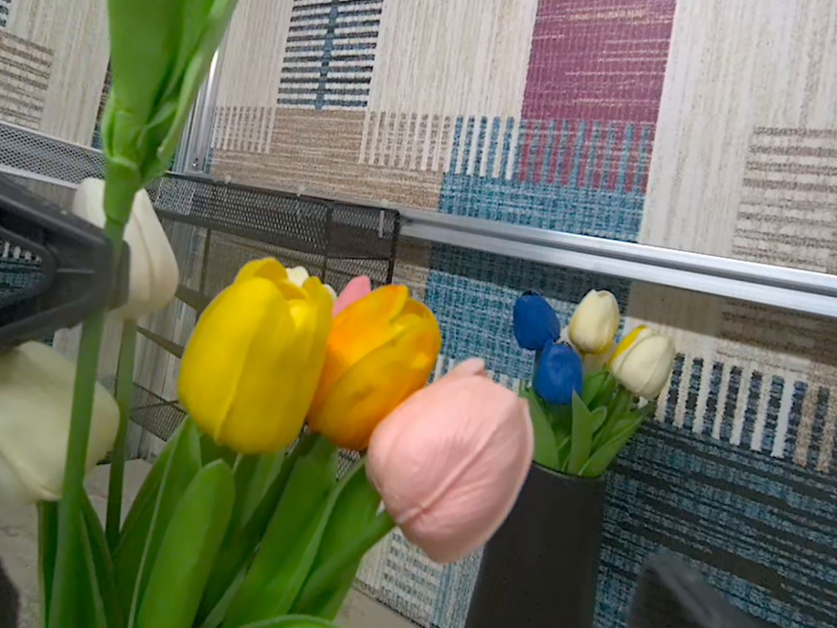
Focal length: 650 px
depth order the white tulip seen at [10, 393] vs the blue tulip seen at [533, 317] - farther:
the blue tulip
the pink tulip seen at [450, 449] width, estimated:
4.4 cm
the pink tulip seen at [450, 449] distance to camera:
16.2 cm
